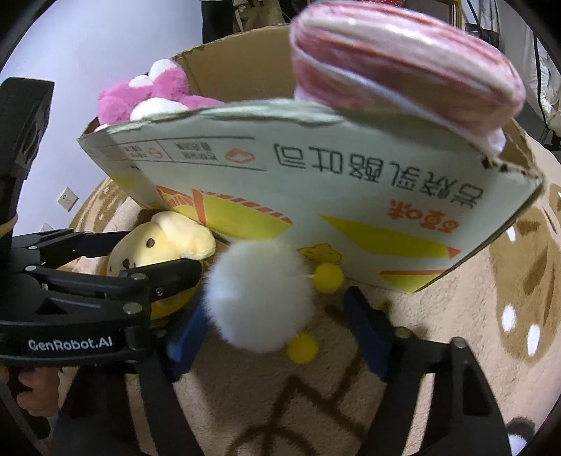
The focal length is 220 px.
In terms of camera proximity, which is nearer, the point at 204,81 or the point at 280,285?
the point at 280,285

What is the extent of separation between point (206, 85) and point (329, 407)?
0.965 feet

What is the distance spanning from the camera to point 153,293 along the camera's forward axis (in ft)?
0.286

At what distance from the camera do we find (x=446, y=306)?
0.331 feet

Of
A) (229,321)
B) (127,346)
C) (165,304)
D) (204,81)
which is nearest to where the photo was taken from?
(127,346)

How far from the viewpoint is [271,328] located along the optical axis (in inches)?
3.52

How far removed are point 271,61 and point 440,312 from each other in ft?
0.750

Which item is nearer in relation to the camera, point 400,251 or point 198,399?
point 400,251

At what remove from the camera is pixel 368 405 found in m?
0.084

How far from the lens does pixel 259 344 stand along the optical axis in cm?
8.9

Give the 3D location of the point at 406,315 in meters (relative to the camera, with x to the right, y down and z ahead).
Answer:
(0.076, 0.050, 0.107)

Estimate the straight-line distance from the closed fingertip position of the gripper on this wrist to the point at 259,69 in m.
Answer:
0.186

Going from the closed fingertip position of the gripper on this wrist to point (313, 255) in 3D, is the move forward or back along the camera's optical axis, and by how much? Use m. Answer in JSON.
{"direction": "back", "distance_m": 0.019}

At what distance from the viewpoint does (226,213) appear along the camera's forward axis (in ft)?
0.342

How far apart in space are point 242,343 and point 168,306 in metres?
0.054

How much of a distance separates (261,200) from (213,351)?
0.099m

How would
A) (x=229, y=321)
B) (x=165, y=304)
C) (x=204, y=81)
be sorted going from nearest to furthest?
(x=229, y=321) < (x=165, y=304) < (x=204, y=81)

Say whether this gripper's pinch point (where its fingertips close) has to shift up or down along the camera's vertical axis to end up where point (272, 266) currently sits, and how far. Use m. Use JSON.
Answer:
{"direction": "up", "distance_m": 0.021}

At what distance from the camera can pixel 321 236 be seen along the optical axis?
90 millimetres

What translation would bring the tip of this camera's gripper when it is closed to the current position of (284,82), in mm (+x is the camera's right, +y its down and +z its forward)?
(3, -171, 31)

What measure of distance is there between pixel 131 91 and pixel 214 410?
0.207 m

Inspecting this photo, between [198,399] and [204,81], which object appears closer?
[198,399]

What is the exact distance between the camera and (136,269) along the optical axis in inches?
3.34

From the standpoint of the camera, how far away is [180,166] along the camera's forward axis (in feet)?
0.252

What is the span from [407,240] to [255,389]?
0.112 m

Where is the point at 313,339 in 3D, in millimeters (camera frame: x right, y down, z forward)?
(19, 60, 111)

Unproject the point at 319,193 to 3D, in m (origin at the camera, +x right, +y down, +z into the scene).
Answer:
(0.012, -0.012, 0.064)
